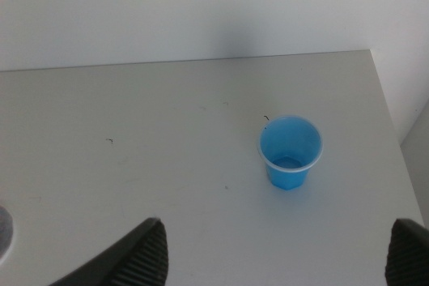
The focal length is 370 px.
Estimate the left/right move needed to align the gripper with the cup near 290,150. Give it in m.
right 0.031

How far does the TCP still need to travel forward to reach the level of the cup near 290,150? Give it in m. Just the number.
0.334

